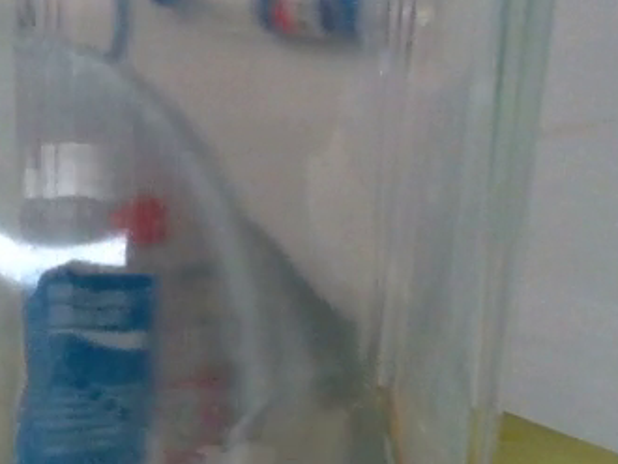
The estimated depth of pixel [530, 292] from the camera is 17.2 in.
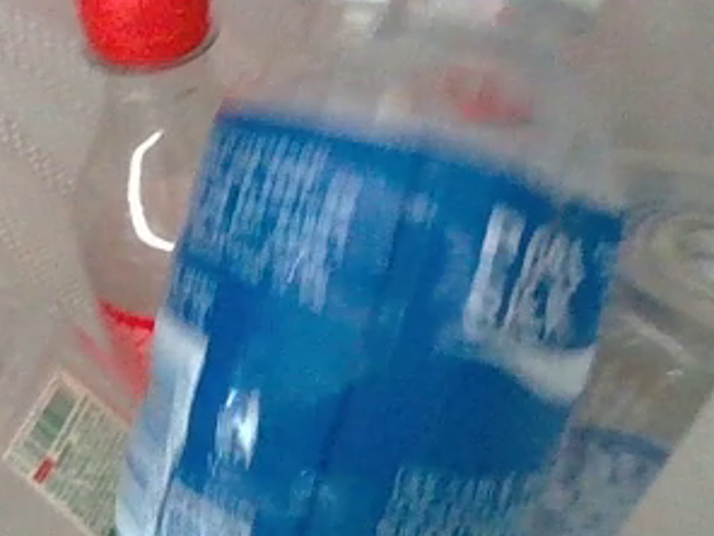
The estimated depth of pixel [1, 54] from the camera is 8.6 in.
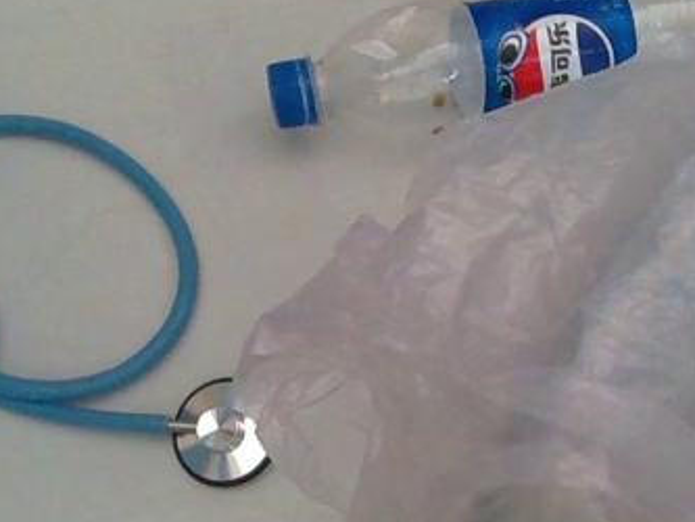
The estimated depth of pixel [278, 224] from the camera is 15.6 in.
